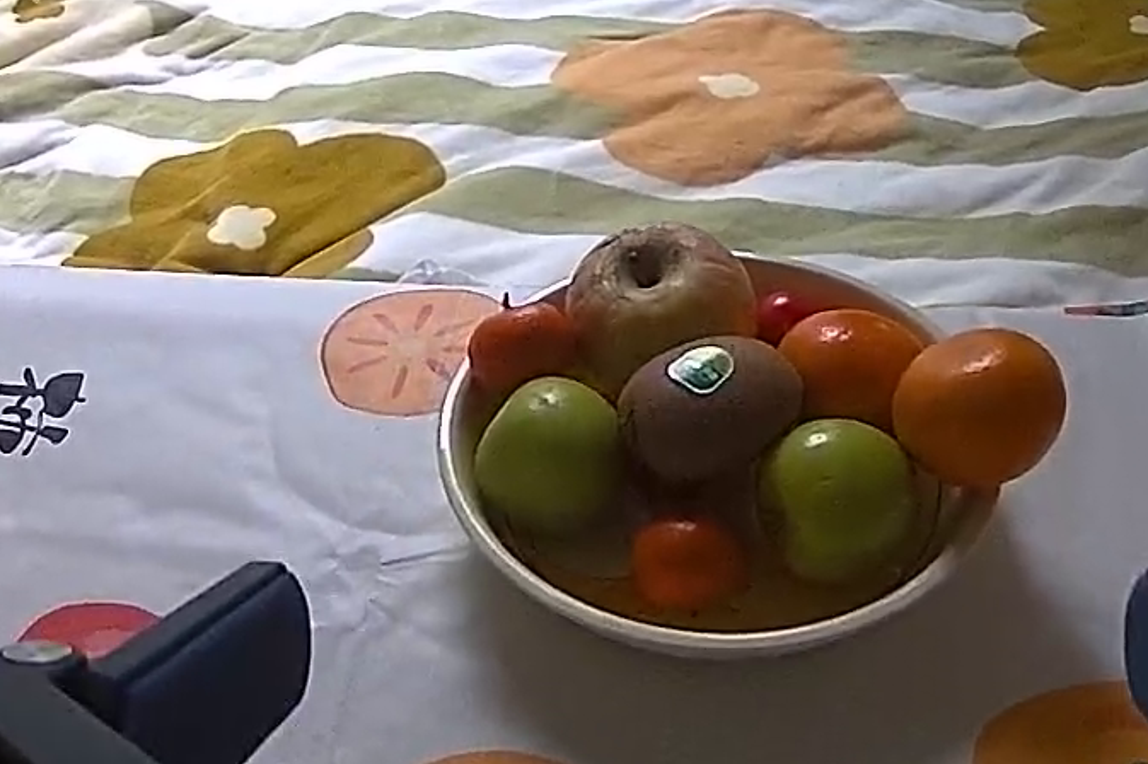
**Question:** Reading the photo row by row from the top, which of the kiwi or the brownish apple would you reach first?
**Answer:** The brownish apple.

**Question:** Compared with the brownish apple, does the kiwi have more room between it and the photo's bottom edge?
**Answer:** No.

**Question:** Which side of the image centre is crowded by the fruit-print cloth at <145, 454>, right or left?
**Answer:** Left.

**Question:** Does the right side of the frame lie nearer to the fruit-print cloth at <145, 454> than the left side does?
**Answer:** No.

